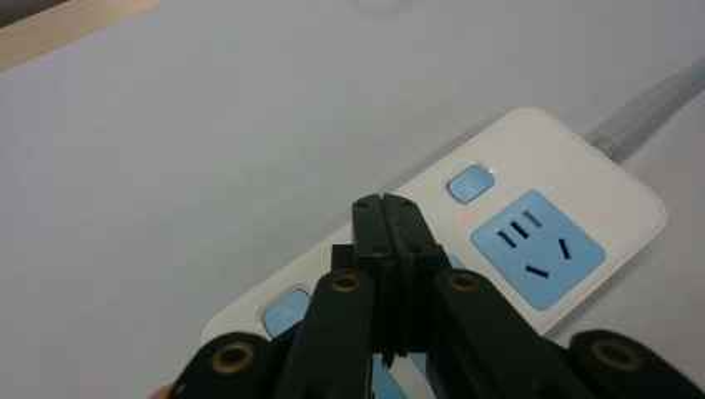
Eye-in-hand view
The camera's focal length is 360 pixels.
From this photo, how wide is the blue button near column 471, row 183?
0.4 inches
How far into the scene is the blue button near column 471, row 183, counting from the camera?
5.7 inches
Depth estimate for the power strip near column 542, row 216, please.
5.3 inches
